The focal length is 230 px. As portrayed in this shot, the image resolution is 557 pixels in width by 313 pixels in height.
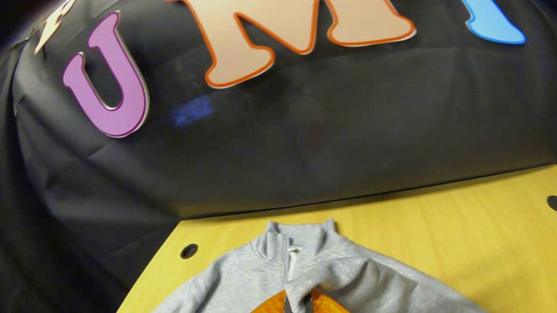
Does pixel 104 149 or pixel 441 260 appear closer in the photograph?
pixel 441 260

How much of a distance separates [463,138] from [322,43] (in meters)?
0.324

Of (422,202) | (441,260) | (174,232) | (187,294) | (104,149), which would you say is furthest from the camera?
(174,232)

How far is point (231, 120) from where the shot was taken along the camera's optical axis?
17.29 inches

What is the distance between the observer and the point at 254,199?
0.532 meters

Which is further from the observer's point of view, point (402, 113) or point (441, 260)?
point (402, 113)

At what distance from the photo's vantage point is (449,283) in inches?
8.17

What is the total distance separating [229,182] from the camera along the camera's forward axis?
518 millimetres

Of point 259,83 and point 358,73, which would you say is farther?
point 259,83

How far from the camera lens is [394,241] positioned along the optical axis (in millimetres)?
335

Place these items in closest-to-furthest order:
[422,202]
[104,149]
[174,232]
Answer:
1. [422,202]
2. [104,149]
3. [174,232]

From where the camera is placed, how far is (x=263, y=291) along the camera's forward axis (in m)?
0.329

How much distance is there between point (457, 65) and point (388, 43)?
0.135 m

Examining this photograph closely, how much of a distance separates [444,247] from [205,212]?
0.588 metres

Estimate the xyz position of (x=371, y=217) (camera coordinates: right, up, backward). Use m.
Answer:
(0.186, -0.135, -0.414)

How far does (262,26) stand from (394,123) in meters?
0.302

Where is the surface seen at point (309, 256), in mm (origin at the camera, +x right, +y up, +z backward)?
(53, -194, -356)

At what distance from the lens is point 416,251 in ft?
0.961

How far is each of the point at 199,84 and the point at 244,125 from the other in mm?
130

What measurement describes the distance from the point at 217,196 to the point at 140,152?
240 millimetres

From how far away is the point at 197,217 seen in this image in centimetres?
65.0

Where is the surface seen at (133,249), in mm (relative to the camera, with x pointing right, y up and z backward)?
(-540, -346, -641)

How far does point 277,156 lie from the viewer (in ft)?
1.508
